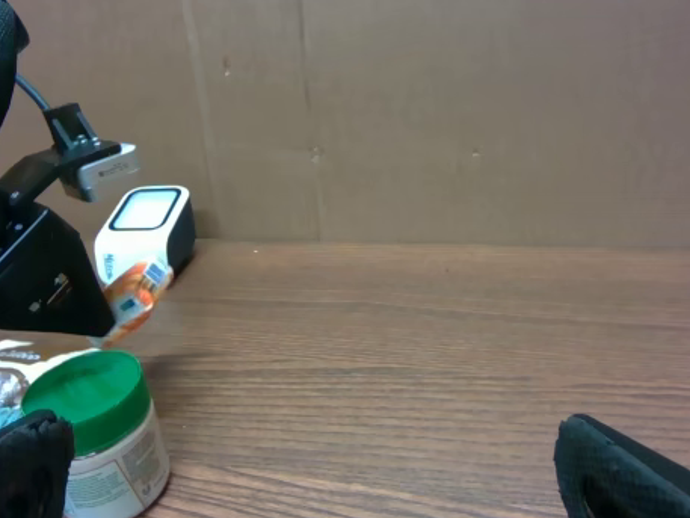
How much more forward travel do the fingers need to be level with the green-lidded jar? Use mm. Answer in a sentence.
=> The green-lidded jar lies ahead of the gripper tips, along the gripper axis, by 146 millimeters.
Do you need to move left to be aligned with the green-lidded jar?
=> Yes.
